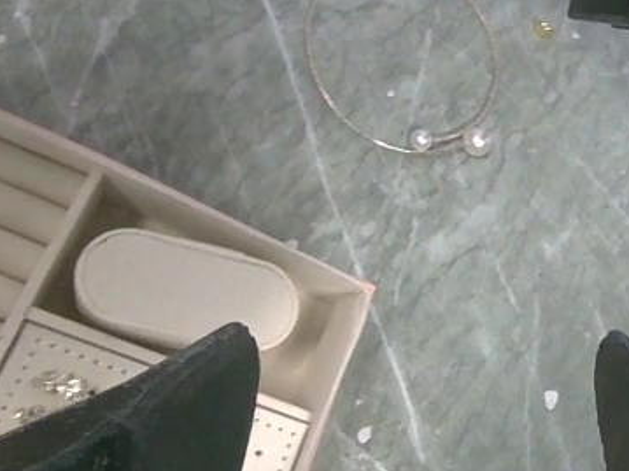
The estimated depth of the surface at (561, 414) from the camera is 38.6 centimetres.
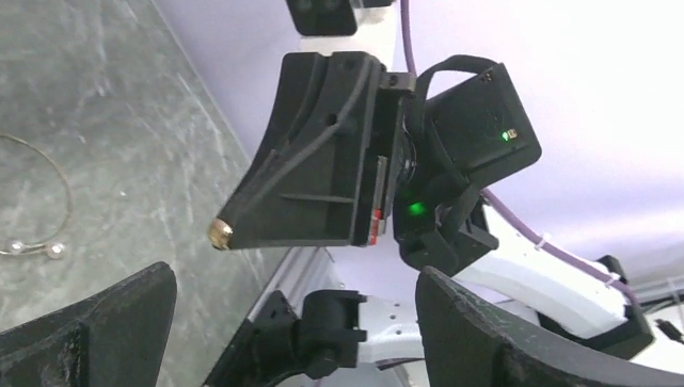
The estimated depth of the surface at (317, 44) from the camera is 27.5 centimetres.
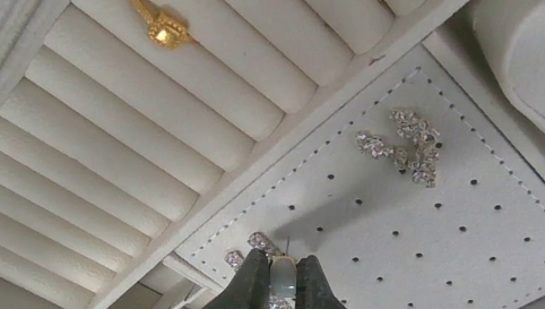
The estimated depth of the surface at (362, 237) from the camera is 14.8 centimetres.
